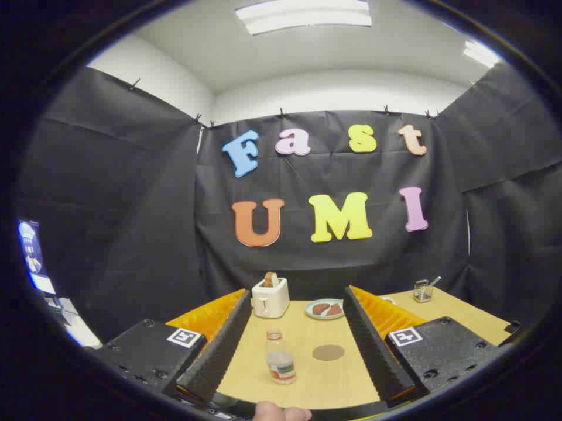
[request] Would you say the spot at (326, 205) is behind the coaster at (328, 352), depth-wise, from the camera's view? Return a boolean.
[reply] True
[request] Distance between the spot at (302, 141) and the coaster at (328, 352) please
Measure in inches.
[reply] 49.9in.
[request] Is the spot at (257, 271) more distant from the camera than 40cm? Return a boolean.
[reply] True
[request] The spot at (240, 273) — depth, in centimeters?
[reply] 108.3cm.
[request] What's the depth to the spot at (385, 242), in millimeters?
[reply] 955mm.
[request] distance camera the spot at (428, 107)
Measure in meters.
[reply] 1.144m.
